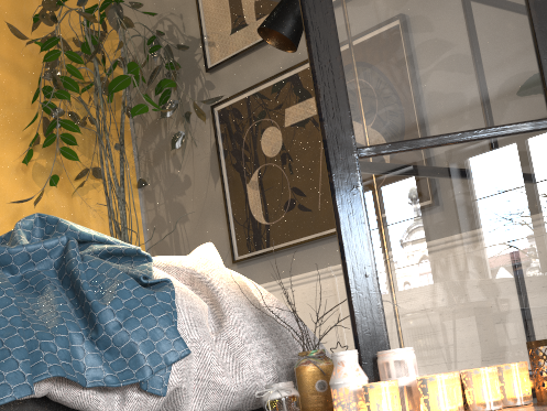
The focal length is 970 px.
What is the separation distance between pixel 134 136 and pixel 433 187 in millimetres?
3235

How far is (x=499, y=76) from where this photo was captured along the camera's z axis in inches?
97.4

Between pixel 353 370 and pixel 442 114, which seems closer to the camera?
pixel 353 370

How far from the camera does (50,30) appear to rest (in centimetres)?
521

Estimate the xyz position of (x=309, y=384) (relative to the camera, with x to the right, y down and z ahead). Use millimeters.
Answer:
(91, 450, 2464)

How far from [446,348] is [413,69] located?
70 centimetres

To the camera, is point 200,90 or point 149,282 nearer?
point 149,282

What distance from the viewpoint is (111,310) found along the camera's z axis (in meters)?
2.35

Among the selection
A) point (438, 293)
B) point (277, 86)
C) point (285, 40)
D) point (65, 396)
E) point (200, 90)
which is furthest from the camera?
point (200, 90)

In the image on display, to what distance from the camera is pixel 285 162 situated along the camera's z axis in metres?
4.52

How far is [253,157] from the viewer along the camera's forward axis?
4681mm

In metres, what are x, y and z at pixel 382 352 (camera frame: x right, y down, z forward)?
(0.25, 0.33, 2.23)

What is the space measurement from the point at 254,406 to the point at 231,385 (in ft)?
0.38

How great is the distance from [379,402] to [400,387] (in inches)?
3.9

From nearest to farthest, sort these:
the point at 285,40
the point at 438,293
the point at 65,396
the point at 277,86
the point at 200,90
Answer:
the point at 65,396 < the point at 438,293 < the point at 285,40 < the point at 277,86 < the point at 200,90

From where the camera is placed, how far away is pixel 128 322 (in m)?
2.34

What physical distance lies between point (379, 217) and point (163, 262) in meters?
0.73

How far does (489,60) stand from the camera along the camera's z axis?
248 centimetres

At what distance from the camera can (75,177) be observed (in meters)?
5.10

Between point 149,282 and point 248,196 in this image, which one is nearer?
point 149,282

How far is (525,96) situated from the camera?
96.9 inches

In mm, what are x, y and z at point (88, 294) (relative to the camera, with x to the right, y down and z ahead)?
(-454, 219, 2365)

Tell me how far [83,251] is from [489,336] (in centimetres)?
116
